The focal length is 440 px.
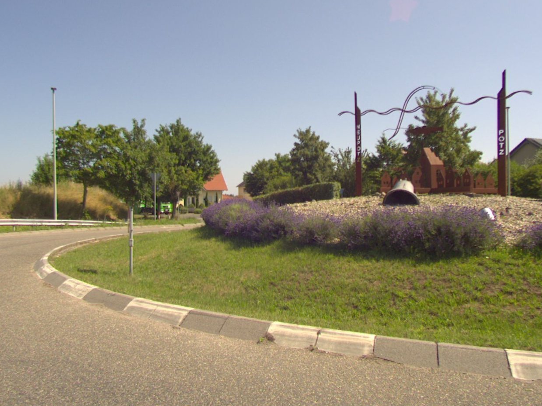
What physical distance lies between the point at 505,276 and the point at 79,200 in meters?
38.4

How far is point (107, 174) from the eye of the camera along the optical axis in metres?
31.3

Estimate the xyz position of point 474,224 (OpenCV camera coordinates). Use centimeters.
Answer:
(325, 33, 722)

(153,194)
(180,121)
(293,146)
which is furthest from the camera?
(293,146)

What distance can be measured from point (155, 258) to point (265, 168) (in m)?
58.0

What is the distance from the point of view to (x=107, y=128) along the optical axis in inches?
1298

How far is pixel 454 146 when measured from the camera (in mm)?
37742

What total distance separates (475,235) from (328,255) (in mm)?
2389

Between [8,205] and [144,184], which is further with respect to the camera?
[144,184]

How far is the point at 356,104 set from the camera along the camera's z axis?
15.0 metres

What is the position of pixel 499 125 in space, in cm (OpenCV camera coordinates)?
(650, -217, 1279)

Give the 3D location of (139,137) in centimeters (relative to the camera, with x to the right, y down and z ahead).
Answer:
(-1084, -523, 3522)

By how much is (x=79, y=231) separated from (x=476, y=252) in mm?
21869

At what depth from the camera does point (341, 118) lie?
15517 millimetres

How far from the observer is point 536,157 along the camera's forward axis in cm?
4776

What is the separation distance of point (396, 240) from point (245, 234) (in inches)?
139

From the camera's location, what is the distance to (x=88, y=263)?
9912mm

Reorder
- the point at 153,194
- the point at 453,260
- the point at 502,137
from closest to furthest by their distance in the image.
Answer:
the point at 453,260, the point at 502,137, the point at 153,194

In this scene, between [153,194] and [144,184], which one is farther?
[144,184]

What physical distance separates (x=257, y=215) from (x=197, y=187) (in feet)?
106

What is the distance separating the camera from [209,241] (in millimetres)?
10483

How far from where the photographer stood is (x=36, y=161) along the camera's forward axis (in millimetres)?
48276

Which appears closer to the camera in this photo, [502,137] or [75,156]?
[502,137]
